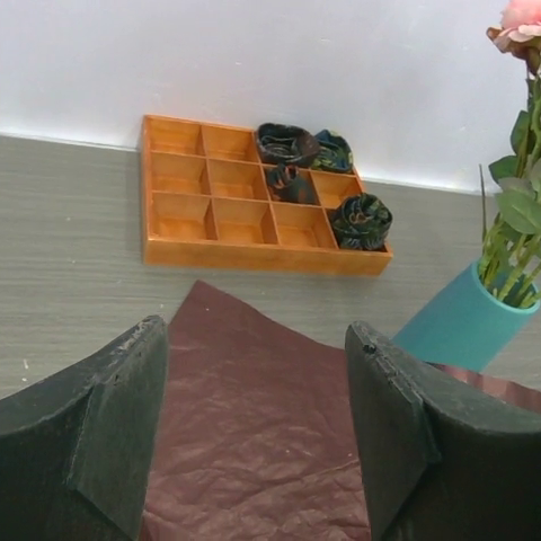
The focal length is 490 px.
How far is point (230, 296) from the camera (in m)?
0.623
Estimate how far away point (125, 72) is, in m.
0.680
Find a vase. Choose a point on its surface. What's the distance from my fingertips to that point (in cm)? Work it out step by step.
Where the fingertips would meet: pixel (254, 332), depth ≈ 14.9 cm
Vase: pixel (467, 324), depth ≈ 46.1 cm
Ahead = object depth − fingertip depth = 46.1 − 14.9 = 31.2 cm
Right of the fingertips ≈ 19.7 cm
Down from the fingertips ≈ 3.0 cm
Distance = √(ahead² + right² + down²) = √(31.2² + 19.7² + 3.0²) = 37.0 cm
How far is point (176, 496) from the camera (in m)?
0.454
